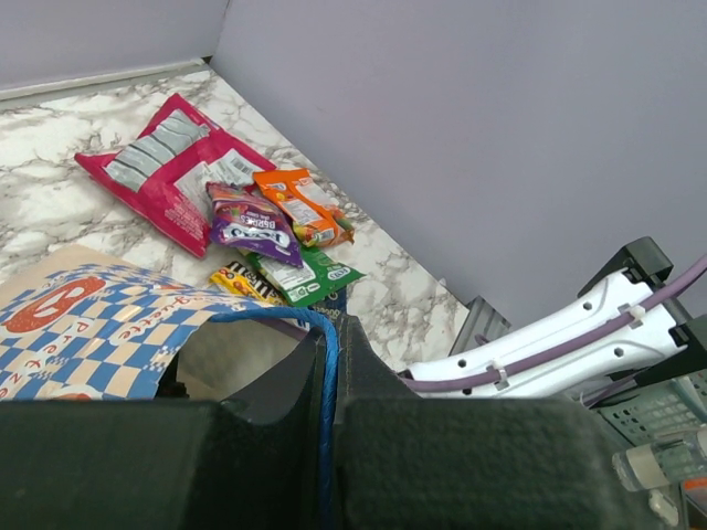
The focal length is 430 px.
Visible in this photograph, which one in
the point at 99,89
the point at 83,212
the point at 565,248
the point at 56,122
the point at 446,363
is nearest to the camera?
the point at 446,363

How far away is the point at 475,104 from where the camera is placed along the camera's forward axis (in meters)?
0.71

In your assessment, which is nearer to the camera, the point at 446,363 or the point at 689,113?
the point at 446,363

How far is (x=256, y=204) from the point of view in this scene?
0.63 metres

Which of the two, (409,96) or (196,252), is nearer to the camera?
(196,252)

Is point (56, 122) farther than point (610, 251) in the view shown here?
No

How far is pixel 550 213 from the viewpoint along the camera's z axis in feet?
2.42

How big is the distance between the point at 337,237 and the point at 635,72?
0.49 metres

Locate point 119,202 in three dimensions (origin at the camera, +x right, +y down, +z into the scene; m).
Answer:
(-0.319, -0.092, 0.576)

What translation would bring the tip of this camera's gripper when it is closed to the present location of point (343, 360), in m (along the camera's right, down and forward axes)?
(0.004, 0.002, -0.049)

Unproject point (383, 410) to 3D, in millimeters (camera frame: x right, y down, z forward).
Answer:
(2, 11, 33)

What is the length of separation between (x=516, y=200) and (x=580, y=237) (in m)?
0.12

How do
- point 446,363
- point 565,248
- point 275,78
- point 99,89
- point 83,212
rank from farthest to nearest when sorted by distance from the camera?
point 275,78, point 565,248, point 99,89, point 83,212, point 446,363

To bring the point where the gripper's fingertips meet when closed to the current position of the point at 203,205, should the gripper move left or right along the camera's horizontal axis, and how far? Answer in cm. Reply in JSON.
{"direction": "left", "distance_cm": 21.3}

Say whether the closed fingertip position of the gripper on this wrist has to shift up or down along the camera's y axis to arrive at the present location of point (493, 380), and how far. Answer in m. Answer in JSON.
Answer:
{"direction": "down", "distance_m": 0.051}

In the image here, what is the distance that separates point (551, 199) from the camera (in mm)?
725

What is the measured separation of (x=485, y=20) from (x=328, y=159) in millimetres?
378

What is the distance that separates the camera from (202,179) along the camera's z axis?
2.089 feet

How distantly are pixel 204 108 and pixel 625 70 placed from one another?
2.206ft

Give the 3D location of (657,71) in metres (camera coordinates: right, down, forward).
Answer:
(0.409, -0.272, 0.583)

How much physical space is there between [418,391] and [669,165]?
59.4cm

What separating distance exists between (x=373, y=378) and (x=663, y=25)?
0.70 m

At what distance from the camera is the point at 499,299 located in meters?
0.86

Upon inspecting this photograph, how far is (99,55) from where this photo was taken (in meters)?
0.67

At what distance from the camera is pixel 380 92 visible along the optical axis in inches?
30.34

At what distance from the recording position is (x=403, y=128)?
2.568ft

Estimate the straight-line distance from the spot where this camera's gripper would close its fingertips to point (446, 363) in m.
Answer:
0.16
